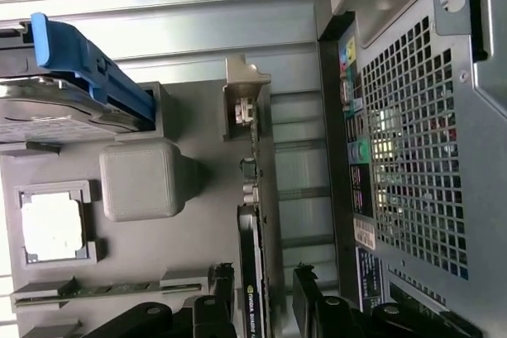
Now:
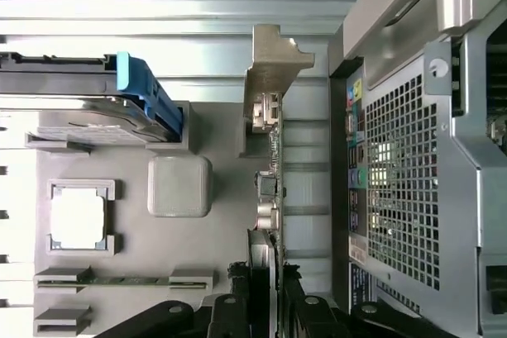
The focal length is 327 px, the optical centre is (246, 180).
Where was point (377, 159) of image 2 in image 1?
[380, 129]
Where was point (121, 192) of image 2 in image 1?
[98, 193]
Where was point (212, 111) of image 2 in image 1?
[190, 92]
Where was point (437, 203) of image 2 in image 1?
[459, 174]
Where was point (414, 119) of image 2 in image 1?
[422, 73]
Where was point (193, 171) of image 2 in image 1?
[154, 160]
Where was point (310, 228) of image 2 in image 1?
[309, 212]
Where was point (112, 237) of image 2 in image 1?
[92, 243]
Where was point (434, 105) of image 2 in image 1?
[448, 51]
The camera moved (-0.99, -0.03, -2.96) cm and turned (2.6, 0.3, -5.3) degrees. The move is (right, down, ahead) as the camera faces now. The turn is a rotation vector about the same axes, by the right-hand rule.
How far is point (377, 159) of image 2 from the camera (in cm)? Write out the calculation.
In image 1: (380, 129)
Lens distortion: small
Corrected for the turn = (380, 129) rotated by (-2.6, -0.3, 5.3) degrees = (381, 157)
Parallax in x = 381 - 377 = 4 px, too small to triangulate
Depth ≈ 22.5 cm
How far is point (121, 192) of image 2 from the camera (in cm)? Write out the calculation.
In image 1: (98, 193)
Lens distortion: small
Corrected for the turn = (98, 193) rotated by (-2.6, -0.3, 5.3) degrees = (94, 194)
Parallax in x = 94 - 121 = -27 px
Pixels from centre = 94 - 246 = -152 px
Depth = (focal length * move right - pixels from centre * move ahead) / parallax = (327 * (-0.99) - (-152) * (-2.96)) / (-27) = (-323.73 - 449.92) / (-27) = -773.65 / (-27) = 28.7 cm
